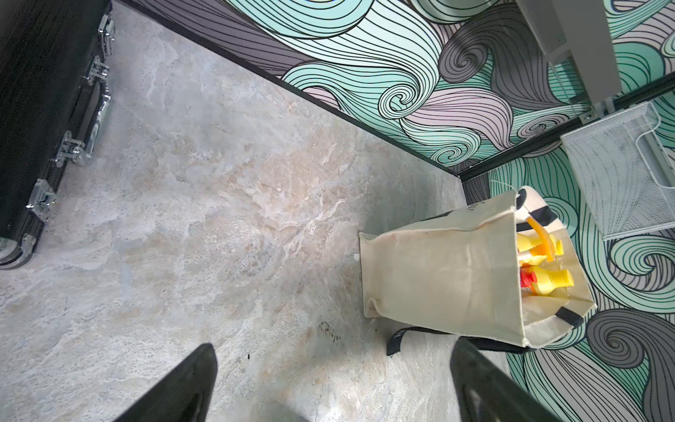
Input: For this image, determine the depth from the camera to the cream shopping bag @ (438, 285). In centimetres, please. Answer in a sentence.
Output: Looking through the camera, the cream shopping bag @ (438, 285) is about 32.9 centimetres away.
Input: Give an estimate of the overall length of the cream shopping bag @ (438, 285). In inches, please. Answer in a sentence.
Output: The object referred to as the cream shopping bag @ (438, 285) is roughly 16.5 inches long.
